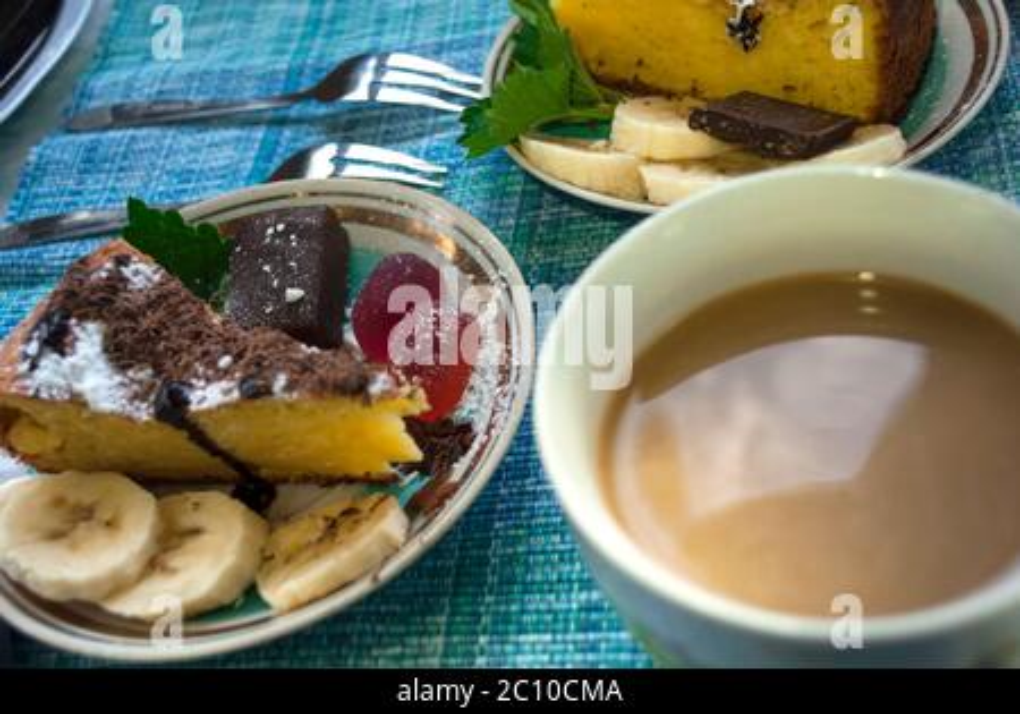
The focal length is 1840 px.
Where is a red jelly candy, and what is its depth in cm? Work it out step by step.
Location: (415, 329)
Opposite edges: (379, 264), (459, 402)
Apparent span = √((459 - 379)² + (402 - 264)²) = 160 px
True span ≈ 4.4 cm
Distance = focal length × true span / apparent span = 1840 × 4.4 / 160 = 50.6 cm
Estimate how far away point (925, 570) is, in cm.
37.0
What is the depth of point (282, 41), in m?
0.656
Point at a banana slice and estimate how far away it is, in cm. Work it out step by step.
Location: (196, 558)
Opposite edges: (121, 615), (250, 511)
Apparent span = √((250 - 121)² + (615 - 511)²) = 166 px
True span ≈ 4.1 cm
Distance = focal length × true span / apparent span = 1840 × 4.1 / 166 = 45.4 cm
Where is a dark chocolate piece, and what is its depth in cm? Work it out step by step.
Location: (774, 125)
Opposite edges: (692, 116), (851, 134)
Apparent span = √((851 - 692)² + (134 - 116)²) = 160 px
True span ≈ 4.4 cm
Distance = focal length × true span / apparent span = 1840 × 4.4 / 160 = 50.6 cm
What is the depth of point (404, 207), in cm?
53.4
